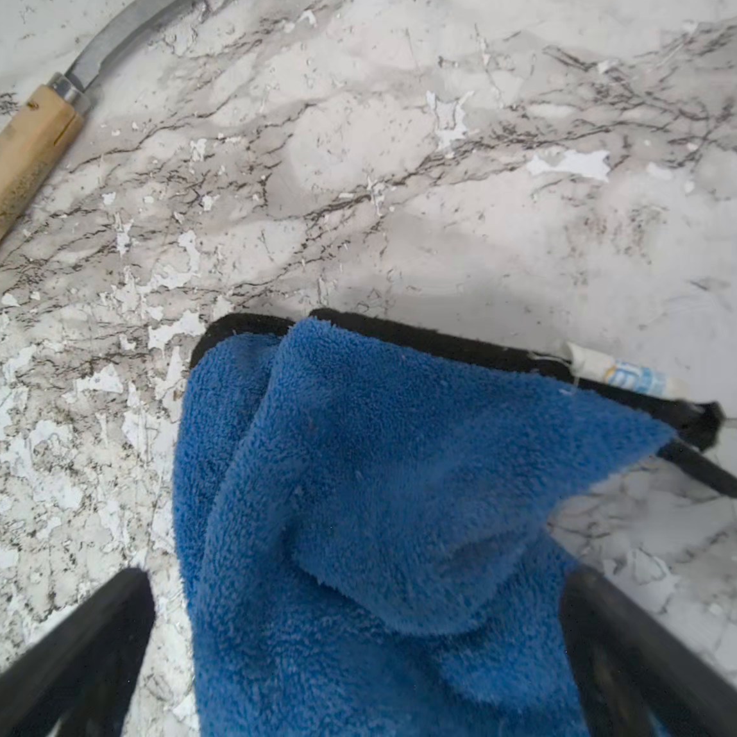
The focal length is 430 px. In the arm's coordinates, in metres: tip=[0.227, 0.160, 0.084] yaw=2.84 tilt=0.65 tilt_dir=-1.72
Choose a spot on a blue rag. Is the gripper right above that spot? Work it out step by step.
Blue rag: at (377, 468)
Going straight down, the gripper lands at: (359, 554)
Offset right in the image ≈ 0.006 m
Offset up in the image ≈ 0.023 m
Image right, in the arm's axes = (cos(yaw), sin(yaw)) = (cos(2.84), sin(2.84)) = (-0.955, 0.297)
Image up, in the arm's axes = (-sin(yaw), cos(yaw)) = (-0.297, -0.955)
Move = offset right × image right + offset up × image up = 0.006 × (-0.955, 0.297) + 0.023 × (-0.297, -0.955) = (-0.013, -0.020) m
New position = tip + move = (0.227, 0.160) + (-0.013, -0.020) = (0.214, 0.140) m
Length of the move = √((-0.013)² + (-0.020)²) = 0.024 m
Lined up (within 0.02 m)? 0.024 ≥ 0.02, so no
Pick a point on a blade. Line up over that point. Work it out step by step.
Blade: at (138, 19)
Going straight down, the gripper lands at: (359, 554)
Offset right in the image ≈ -0.111 m
Offset up in the image ≈ 0.216 m
Image right, in the arm's axes = (cos(yaw), sin(yaw)) = (cos(2.84), sin(2.84)) = (-0.955, 0.297)
Image up, in the arm's axes = (-sin(yaw), cos(yaw)) = (-0.297, -0.955)
Move = offset right × image right + offset up × image up = -0.111 × (-0.955, 0.297) + 0.216 × (-0.297, -0.955) = (0.042, -0.239) m
New position = tip + move = (0.227, 0.160) + (0.042, -0.239) = (0.269, -0.079) m
Length of the move = √(0.042² + (-0.239)²) = 0.243 m
Lined up before the move (within 0.02 m)? 0.243 ≥ 0.02, so no
